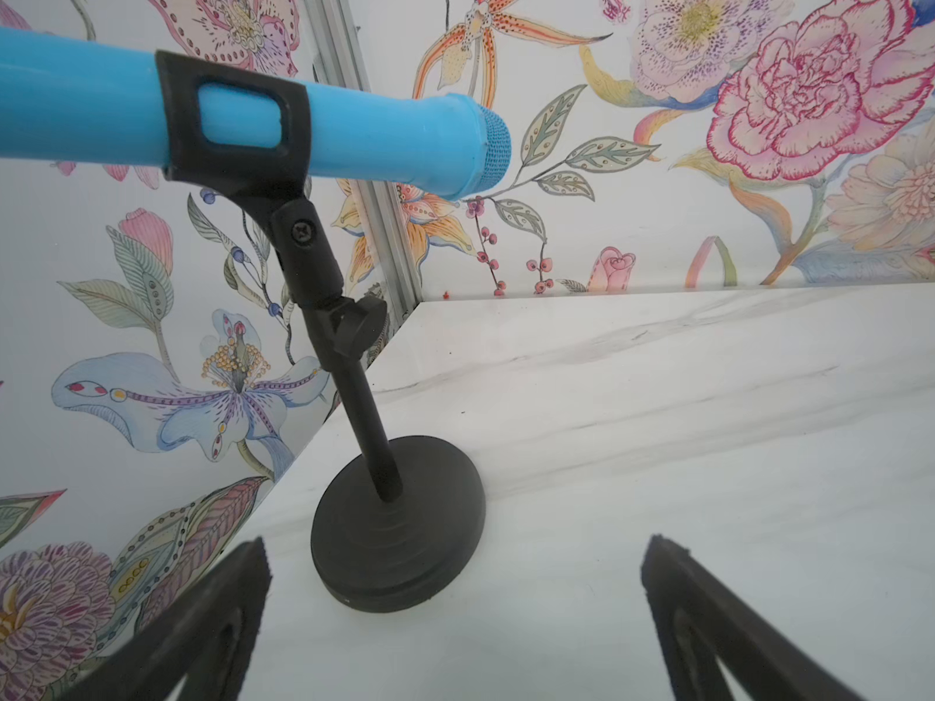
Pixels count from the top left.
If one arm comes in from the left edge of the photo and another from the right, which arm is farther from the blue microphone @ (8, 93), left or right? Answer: right
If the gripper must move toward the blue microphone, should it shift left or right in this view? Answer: left
